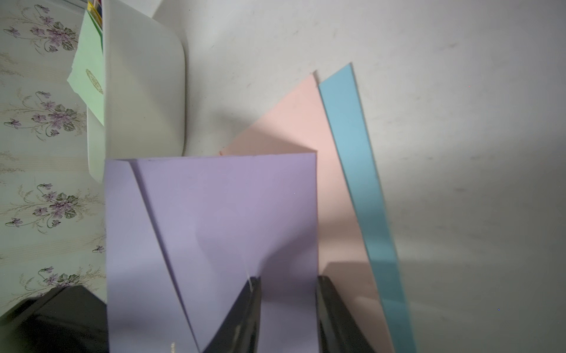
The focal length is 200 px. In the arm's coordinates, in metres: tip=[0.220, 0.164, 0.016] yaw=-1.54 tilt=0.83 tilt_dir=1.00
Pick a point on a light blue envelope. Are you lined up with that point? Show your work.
Light blue envelope: at (358, 183)
Where the gripper would land if lowered straight down: (291, 284)
Error right in the picture: about 0.028 m
Error up in the picture: about 0.047 m
Picture right, in the arm's axes = (cos(yaw), sin(yaw)) = (cos(-1.54), sin(-1.54)) = (0.031, -1.000)
Picture up, in the arm's axes = (-sin(yaw), cos(yaw)) = (1.000, 0.031)
Move = error right * picture right + error up * picture up = 0.028 * (0.031, -1.000) + 0.047 * (1.000, 0.031) = (0.048, -0.027) m
Goal = tip + move = (0.220, 0.164) + (0.048, -0.027) = (0.268, 0.137) m
Length of the move = sqrt(0.048^2 + (-0.027)^2) = 0.055 m
Lined up (within 0.02 m)? 0.055 >= 0.02, so no
